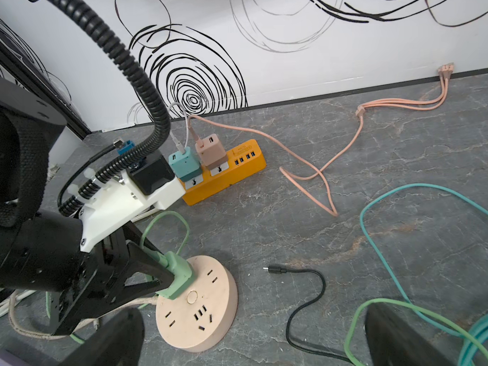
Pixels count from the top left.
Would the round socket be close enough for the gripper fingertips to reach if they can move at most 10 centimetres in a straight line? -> No.
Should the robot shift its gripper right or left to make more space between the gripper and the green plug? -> Right.
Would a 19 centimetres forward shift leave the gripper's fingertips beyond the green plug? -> Yes.
